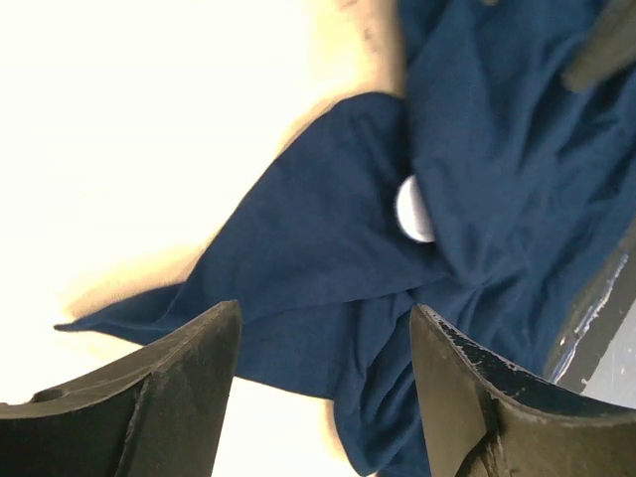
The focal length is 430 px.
**What's the depth to the spot at pixel <135, 231> (inches)? No need to be exact. Answer in a sentence.**
That's 8 inches.

**What's the depth to the spot at pixel <223, 454> (inches)? No need to be exact. Answer in a sentence.**
That's 10 inches.

**What's the depth to the spot at pixel <228, 430> (inches)? No need to be exact. Answer in a sentence.**
That's 10 inches.

